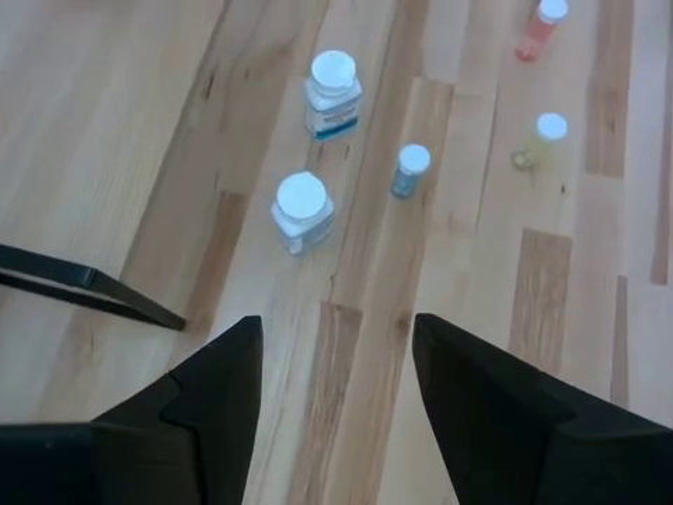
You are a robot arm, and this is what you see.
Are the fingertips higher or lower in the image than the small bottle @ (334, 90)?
lower
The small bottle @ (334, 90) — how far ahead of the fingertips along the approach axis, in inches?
12.8 inches
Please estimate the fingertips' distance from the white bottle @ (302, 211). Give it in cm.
25.5 centimetres
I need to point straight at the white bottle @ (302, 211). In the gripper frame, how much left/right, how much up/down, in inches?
left by 0.2 inches, down by 1.3 inches
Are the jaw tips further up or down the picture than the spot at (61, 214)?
down
